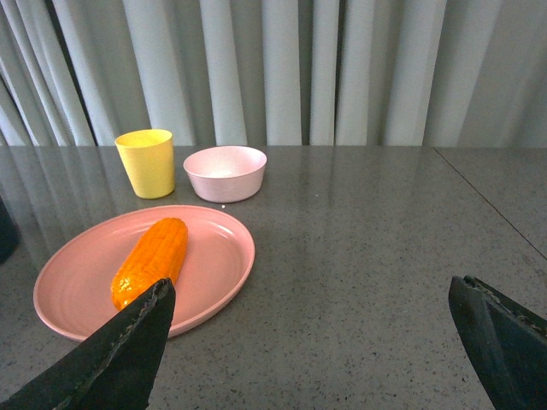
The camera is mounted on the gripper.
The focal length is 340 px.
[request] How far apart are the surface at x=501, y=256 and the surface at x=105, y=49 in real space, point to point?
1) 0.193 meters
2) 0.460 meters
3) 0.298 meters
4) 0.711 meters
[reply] 4
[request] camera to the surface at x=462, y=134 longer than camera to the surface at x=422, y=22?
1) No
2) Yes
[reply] 2
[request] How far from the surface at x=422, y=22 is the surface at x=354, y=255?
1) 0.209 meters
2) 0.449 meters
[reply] 2
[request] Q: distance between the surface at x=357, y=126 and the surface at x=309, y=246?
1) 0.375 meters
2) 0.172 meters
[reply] 1
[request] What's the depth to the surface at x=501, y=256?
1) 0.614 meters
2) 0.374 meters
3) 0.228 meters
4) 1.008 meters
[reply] 2
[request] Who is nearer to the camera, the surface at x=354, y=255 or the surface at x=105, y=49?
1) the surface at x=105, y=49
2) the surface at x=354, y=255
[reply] 2
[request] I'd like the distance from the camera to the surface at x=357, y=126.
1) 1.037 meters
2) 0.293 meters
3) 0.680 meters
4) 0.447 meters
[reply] 3
